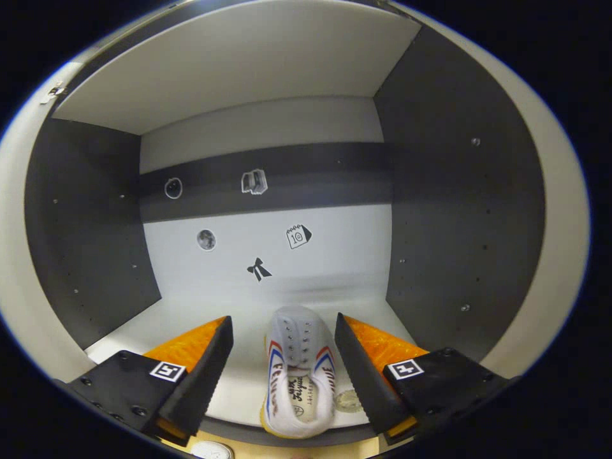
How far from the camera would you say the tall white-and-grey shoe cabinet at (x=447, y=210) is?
17.1 cm

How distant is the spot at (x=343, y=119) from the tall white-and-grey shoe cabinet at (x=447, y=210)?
25.6 cm

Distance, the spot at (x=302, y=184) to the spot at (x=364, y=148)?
13.3 cm

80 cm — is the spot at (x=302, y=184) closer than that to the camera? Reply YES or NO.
YES

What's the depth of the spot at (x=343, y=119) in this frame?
31.3 cm

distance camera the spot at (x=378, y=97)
26.8 cm

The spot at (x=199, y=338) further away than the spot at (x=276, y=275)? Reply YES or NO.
NO

